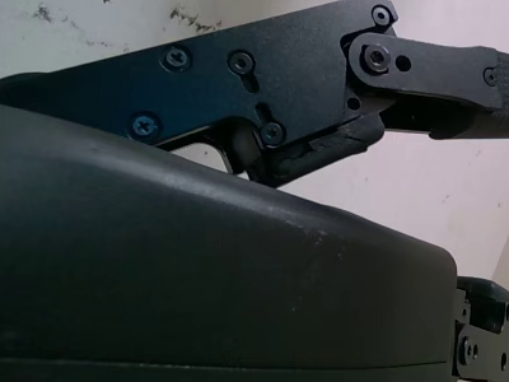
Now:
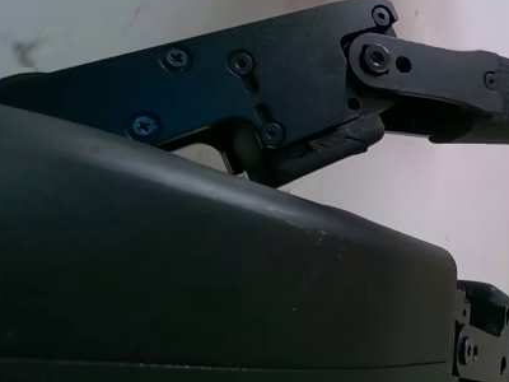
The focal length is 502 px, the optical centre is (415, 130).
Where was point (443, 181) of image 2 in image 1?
hidden
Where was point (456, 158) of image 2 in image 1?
[447, 41]
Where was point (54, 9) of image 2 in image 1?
out of view
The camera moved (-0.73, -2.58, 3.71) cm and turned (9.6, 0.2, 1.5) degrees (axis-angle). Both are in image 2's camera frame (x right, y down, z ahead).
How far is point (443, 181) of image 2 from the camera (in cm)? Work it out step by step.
Same point in image 1: hidden, so can't triangulate
Estimated depth ≈ 37.4 cm
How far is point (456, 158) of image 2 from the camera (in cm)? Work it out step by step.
Same point in image 1: (447, 41)
Lens distortion: small
Without the rotation = (447, 41) rotated by (-9.6, -0.2, -1.5) degrees = (444, 125)
Shift in y = 125 − 158 = -33 px
Pixels from centre = 125 − 130 = -5 px
Depth = (focal length × move down − pixels from centre × move ahead) / shift = (502 × (-2.58) − (-5) × 3.71) / (-33) = (-1295.16 − (-18.55)) / (-33) = -1276.61 / (-33) = 38.7 cm
